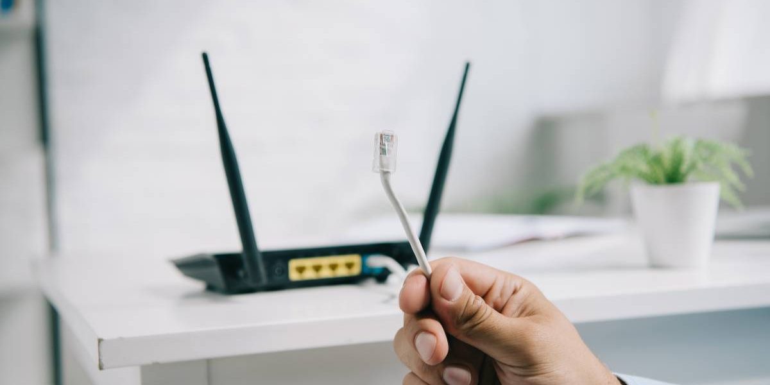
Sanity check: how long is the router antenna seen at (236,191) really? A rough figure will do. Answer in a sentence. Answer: That's around 0.18 m.
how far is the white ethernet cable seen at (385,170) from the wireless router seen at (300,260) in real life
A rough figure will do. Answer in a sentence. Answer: My estimate is 0.27 m.
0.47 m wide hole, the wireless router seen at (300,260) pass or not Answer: Yes
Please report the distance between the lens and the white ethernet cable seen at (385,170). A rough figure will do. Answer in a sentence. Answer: It's about 0.58 m away.
